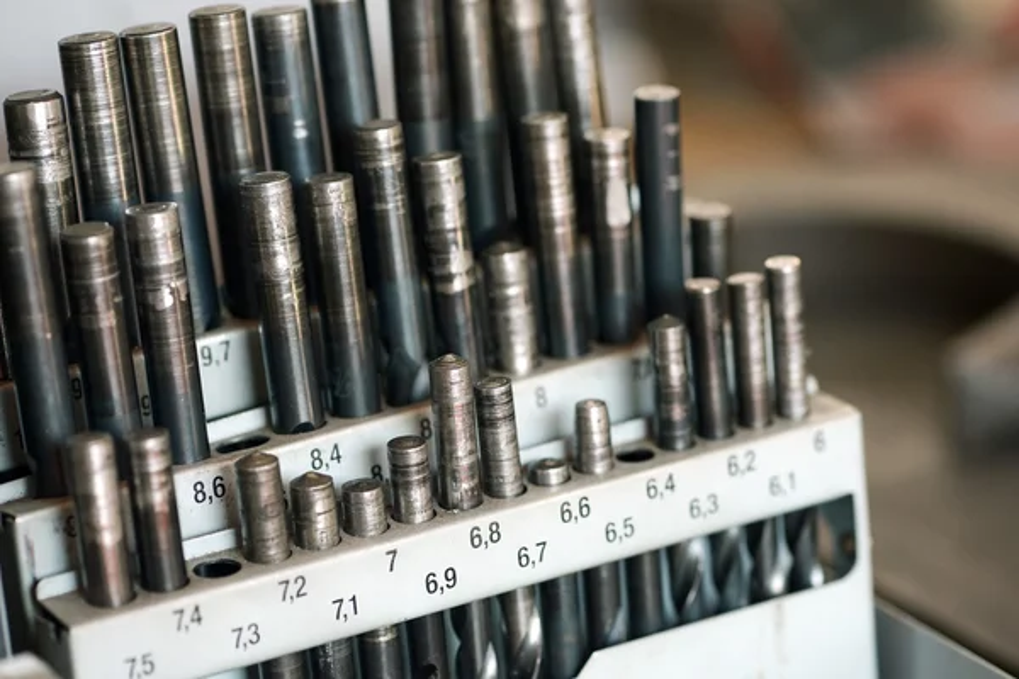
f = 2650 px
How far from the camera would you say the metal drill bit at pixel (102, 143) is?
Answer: 43.2 cm
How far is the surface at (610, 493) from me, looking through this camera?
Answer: 44.5 cm
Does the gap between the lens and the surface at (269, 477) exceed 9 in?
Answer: yes
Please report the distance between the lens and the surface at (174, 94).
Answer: 43.8 cm
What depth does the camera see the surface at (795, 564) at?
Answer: 47.4 cm
